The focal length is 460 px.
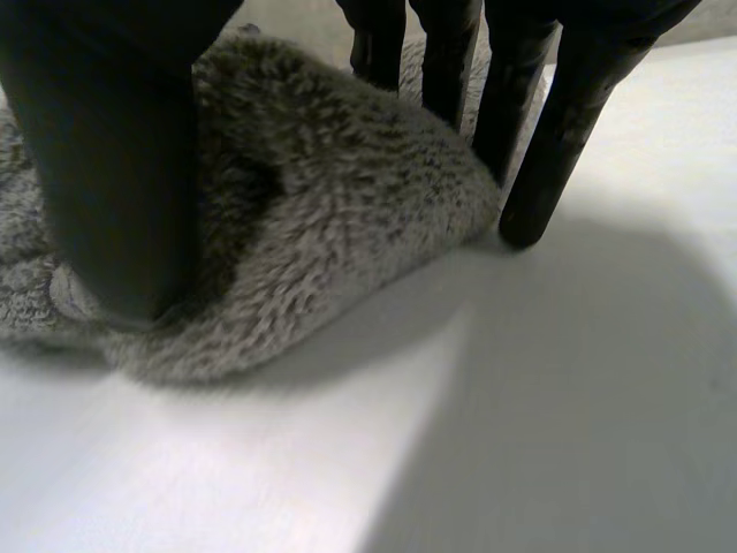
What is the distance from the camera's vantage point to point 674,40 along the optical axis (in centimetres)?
52.6

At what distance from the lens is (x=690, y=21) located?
1.679 ft

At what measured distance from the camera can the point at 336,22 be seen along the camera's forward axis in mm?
703

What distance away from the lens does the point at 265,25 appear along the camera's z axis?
760 mm
